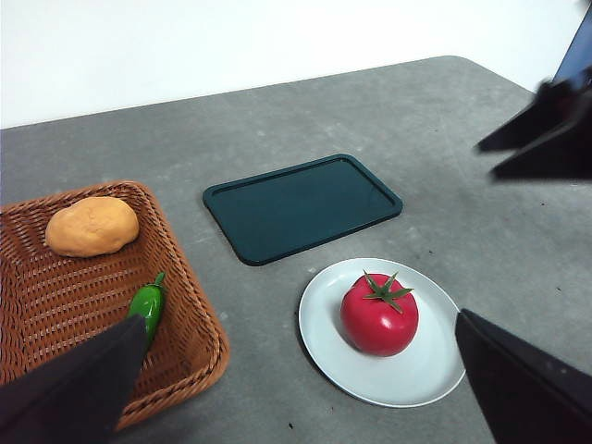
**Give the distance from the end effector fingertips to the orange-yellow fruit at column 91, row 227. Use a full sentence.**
Right now, the orange-yellow fruit at column 91, row 227 is 39.9 centimeters from the gripper tips.

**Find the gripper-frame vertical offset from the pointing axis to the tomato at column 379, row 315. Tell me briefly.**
You'd move 15.9 centimeters down.

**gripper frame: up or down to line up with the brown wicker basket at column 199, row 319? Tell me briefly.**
Move the gripper down.

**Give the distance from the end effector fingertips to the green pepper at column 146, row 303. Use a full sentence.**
Right now, the green pepper at column 146, row 303 is 33.5 centimeters from the gripper tips.

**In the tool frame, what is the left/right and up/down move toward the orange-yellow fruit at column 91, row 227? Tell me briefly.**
It's 22.7 centimeters left and 9.1 centimeters down.

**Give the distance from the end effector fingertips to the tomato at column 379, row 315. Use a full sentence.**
Right now, the tomato at column 379, row 315 is 30.4 centimeters from the gripper tips.

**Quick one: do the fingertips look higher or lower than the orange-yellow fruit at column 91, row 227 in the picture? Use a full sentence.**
The fingertips are lower in the picture.

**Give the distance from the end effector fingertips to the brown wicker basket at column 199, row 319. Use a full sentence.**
Right now, the brown wicker basket at column 199, row 319 is 29.1 centimeters from the gripper tips.

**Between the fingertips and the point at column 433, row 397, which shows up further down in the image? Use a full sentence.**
In the image, the point at column 433, row 397 appears further down.

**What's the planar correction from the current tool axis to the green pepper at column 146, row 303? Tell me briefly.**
You'd move 15.5 centimeters left and 15.0 centimeters down.

